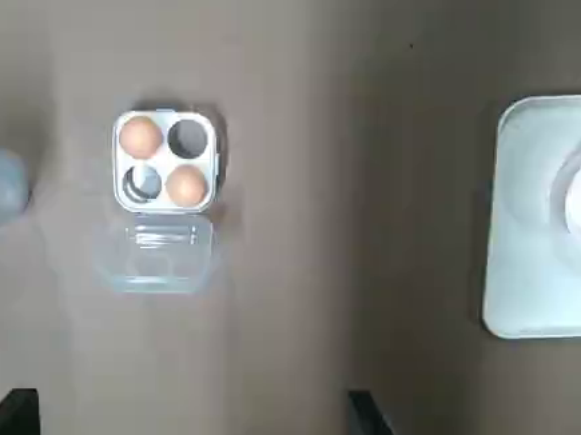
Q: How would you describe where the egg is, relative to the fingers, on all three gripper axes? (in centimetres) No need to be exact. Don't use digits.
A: left eight centimetres, up ten centimetres, forward thirty-six centimetres
